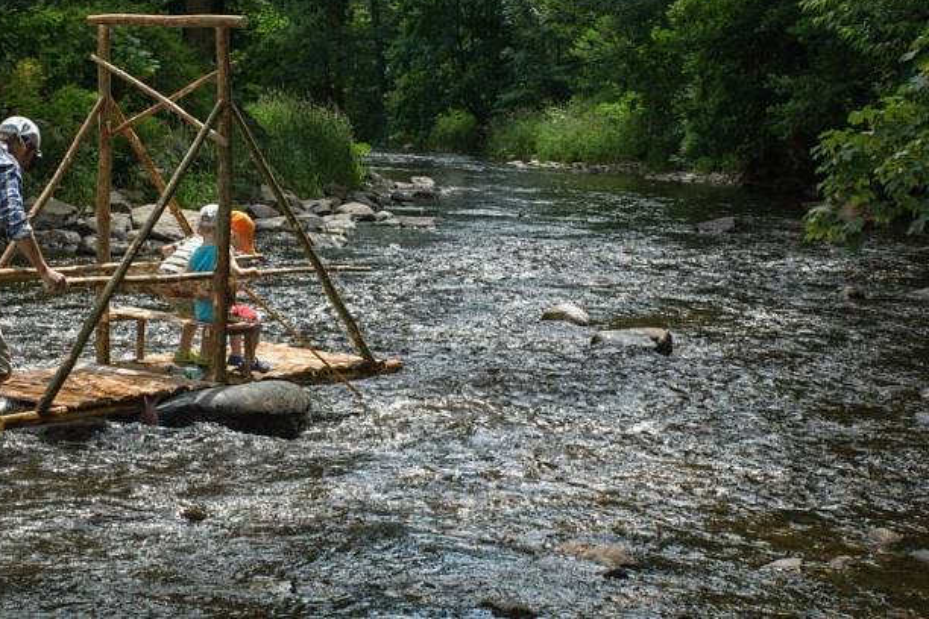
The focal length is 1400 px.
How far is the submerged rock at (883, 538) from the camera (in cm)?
737.9
